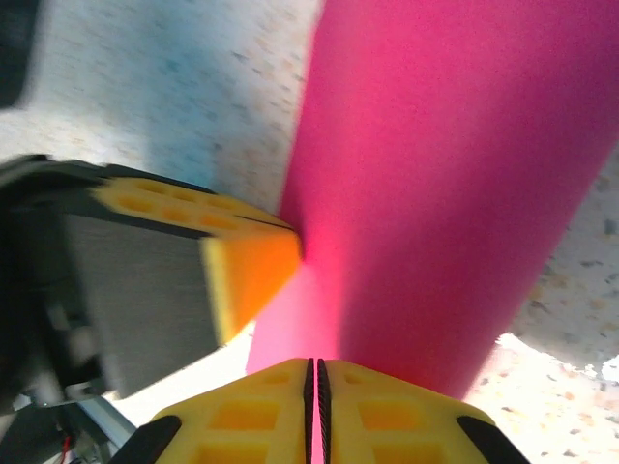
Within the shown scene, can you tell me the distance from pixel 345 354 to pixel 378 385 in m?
0.062

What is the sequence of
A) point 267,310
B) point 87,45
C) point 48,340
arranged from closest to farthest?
point 48,340, point 267,310, point 87,45

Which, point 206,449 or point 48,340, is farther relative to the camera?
point 48,340

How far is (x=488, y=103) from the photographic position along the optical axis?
3.38 inches

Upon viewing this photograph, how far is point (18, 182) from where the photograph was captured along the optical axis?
0.336ft

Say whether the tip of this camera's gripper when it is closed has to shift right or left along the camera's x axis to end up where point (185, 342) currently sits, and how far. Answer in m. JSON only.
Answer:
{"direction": "left", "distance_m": 0.037}

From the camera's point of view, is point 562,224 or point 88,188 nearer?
point 562,224

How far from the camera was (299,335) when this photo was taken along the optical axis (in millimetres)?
148

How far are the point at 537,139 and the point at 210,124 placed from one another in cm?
11.2

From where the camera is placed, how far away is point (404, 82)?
0.097 metres

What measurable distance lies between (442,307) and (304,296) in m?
0.052

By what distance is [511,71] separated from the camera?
0.082m

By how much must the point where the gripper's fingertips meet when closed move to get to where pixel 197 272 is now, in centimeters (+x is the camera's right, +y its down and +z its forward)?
(-3.1, -2.5, 0.8)

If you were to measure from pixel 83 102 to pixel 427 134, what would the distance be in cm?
19.6

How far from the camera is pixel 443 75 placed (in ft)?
0.297

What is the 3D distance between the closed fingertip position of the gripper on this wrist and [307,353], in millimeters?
56

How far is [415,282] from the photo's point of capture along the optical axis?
109 mm

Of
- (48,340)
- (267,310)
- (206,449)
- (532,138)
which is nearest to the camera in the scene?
(206,449)

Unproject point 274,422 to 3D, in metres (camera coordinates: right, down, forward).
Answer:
(-0.006, 0.031, 0.062)

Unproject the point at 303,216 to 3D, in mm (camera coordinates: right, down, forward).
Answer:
(-3, -7, 130)

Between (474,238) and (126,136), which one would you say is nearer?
(474,238)

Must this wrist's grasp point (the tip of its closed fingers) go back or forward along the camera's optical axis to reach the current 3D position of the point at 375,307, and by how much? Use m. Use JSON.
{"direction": "forward", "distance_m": 0.028}

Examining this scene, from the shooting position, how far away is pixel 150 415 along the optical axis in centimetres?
27.6

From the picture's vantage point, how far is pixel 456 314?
0.104 metres

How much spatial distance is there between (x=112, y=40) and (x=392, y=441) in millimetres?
197

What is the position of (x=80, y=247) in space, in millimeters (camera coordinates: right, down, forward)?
(-56, 3, 91)
